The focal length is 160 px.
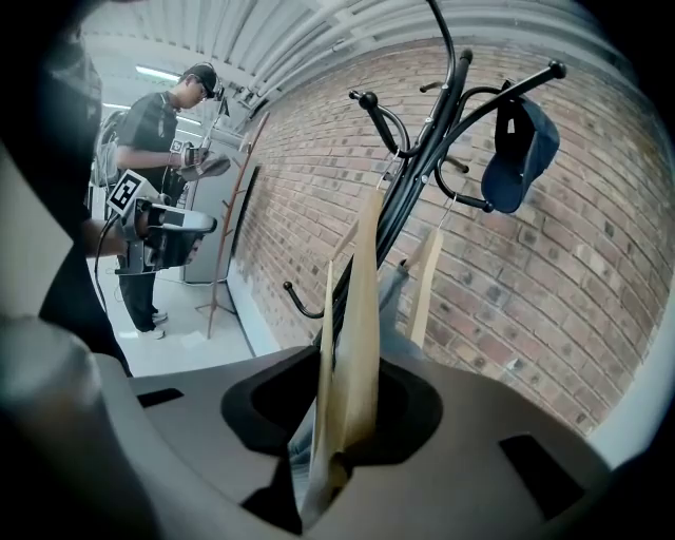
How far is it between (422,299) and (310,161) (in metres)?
1.006

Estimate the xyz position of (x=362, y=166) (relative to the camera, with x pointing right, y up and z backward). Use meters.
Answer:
(0.110, 0.439, -0.618)

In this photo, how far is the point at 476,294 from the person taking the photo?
352 millimetres

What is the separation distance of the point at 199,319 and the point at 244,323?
1.395ft

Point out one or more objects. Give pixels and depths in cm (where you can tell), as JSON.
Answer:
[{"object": "blue cap", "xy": [517, 153]}, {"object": "coat rack", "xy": [422, 180], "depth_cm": 19.8}, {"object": "wooden hanger", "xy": [364, 307]}]

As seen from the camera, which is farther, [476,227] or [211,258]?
[211,258]

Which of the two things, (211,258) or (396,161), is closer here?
(396,161)

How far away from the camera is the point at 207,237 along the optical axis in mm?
1402

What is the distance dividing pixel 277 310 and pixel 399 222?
972 millimetres

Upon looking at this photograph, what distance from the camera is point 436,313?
421 millimetres

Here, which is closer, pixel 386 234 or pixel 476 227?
pixel 386 234

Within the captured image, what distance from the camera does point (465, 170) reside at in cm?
30.7

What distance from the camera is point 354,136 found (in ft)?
2.119

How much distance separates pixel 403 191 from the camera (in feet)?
0.719

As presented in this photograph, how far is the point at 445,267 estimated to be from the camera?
0.413 m

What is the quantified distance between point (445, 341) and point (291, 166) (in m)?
1.289

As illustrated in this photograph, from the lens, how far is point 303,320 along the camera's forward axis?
0.820 metres

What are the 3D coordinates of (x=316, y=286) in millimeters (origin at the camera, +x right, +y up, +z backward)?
(-96, -92, -761)
